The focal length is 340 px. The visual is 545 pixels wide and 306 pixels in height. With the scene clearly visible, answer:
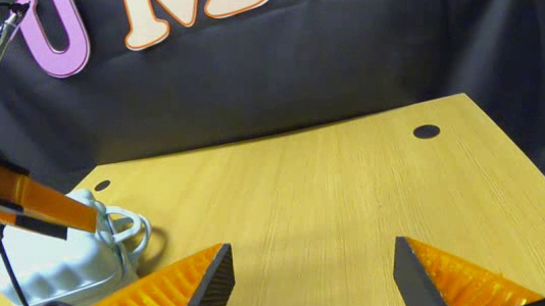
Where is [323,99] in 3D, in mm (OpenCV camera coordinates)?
(119, -143, 761)

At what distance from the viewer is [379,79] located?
0.711 meters

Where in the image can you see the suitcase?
[64,264]

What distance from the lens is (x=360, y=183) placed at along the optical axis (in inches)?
21.89

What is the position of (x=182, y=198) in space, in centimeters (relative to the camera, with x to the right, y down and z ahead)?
(-20.1, 11.7, 70.8)

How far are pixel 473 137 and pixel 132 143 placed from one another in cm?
89.7

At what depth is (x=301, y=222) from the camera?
0.524m

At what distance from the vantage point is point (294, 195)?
59.5 cm

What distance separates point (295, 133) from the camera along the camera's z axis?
0.809m

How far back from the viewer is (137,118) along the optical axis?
87.3 centimetres

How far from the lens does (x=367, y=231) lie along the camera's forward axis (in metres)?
0.453

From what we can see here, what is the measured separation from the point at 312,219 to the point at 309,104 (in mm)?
360

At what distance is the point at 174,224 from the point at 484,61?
81.0cm

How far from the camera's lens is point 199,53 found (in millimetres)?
738

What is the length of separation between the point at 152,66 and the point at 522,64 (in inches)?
36.69

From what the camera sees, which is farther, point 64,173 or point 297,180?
point 64,173

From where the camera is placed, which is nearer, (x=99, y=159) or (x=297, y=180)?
(x=297, y=180)

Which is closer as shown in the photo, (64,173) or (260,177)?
(260,177)
